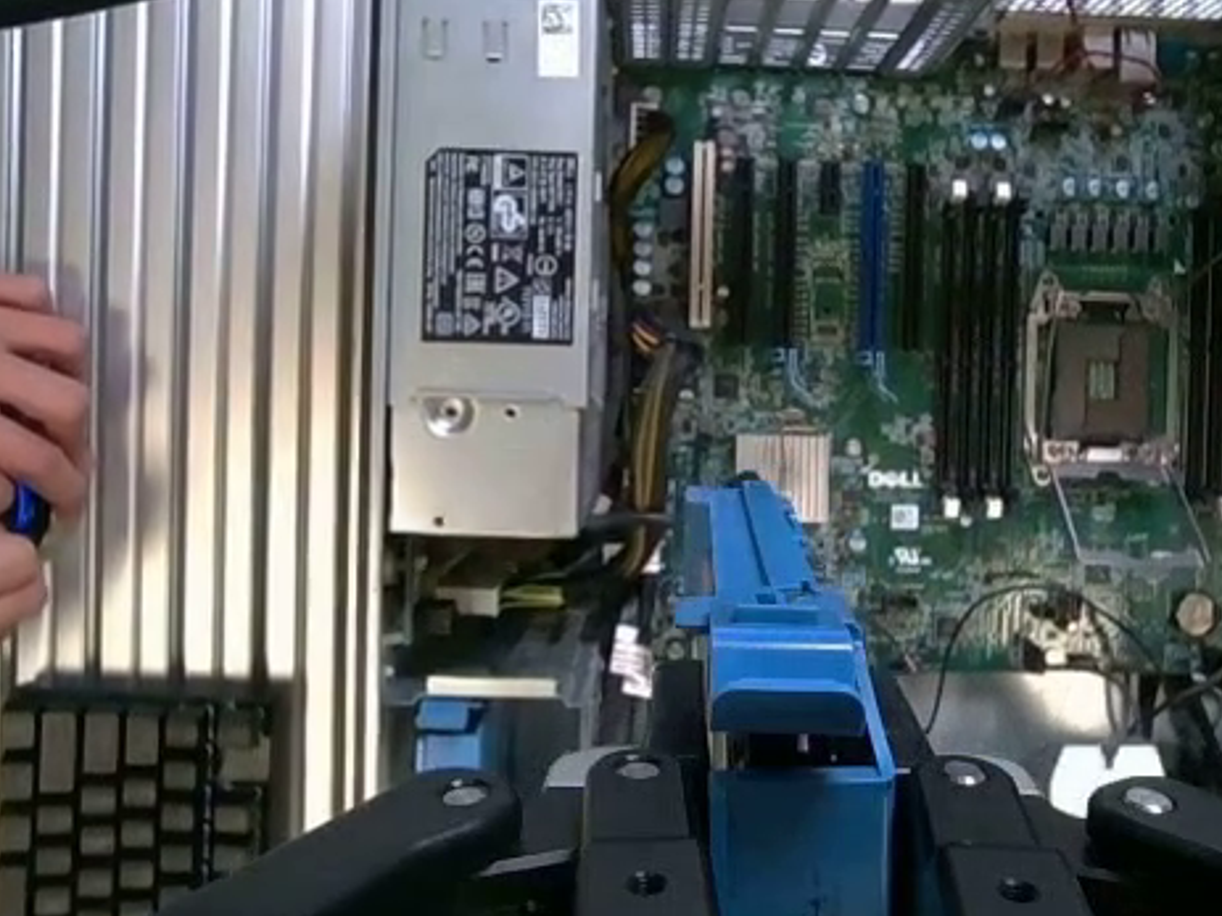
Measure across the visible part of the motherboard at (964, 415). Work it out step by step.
Physical span ~ 29.0 cm
Endpoints: (954, 73), (972, 667)
Span in the image = sqrt((972 - 954)**2 + (667 - 73)**2) = 594 px
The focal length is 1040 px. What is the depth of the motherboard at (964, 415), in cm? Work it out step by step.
Distance = focal length * physical span / span in the image = 1040 * 29.0 / 594 = 50.8 cm
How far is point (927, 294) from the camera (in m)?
0.50
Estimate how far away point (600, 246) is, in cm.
38.8
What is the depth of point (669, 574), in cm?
49.8
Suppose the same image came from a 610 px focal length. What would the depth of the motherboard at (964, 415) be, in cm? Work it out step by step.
Distance = focal length * physical span / span in the image = 610 * 29.0 / 594 = 29.8 cm
